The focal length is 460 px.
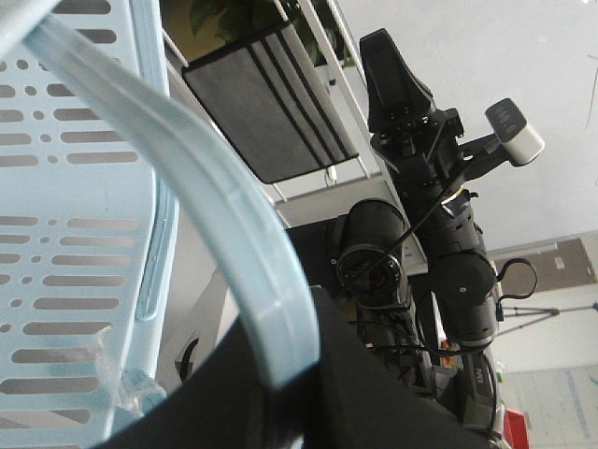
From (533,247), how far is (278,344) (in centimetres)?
147.8

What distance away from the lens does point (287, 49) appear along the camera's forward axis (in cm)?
103.1

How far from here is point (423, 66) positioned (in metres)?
1.02

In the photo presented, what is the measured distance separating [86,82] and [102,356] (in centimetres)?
18.4

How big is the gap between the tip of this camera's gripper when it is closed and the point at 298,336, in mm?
40

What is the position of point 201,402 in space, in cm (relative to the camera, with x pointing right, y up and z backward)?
(-1.3, -2.9, -6.9)

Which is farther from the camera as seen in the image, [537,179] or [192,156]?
[537,179]

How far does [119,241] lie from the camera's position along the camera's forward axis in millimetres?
292

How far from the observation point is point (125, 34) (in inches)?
10.33

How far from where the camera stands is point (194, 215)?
8.1 centimetres

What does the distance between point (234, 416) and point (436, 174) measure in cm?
35.6

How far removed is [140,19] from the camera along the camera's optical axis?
0.860 feet

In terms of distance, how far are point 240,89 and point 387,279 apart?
2.504ft

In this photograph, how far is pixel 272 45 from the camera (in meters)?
1.02

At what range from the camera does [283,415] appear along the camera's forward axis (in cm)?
8.4

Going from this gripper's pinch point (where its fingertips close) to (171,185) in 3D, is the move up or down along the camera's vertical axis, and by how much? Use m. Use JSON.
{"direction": "up", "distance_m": 0.034}

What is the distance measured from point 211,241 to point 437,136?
1.071 ft

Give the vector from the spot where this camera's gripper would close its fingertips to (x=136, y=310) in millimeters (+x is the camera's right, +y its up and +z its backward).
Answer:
(-83, -27, -137)

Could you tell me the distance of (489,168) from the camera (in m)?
0.38

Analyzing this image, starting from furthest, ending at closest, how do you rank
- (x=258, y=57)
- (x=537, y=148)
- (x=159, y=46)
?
1. (x=258, y=57)
2. (x=537, y=148)
3. (x=159, y=46)

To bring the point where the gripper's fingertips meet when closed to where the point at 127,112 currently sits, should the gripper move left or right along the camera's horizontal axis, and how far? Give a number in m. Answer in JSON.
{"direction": "left", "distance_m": 0.031}

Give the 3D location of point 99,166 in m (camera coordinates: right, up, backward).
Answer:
(-0.125, 0.027, -0.310)

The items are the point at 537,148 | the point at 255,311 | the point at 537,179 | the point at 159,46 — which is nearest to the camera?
the point at 255,311

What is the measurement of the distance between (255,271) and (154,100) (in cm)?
3.9

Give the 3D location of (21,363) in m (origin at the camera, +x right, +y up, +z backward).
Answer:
(-0.146, -0.087, -0.258)

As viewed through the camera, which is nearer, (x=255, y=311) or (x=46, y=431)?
(x=255, y=311)

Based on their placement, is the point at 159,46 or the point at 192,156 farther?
the point at 159,46
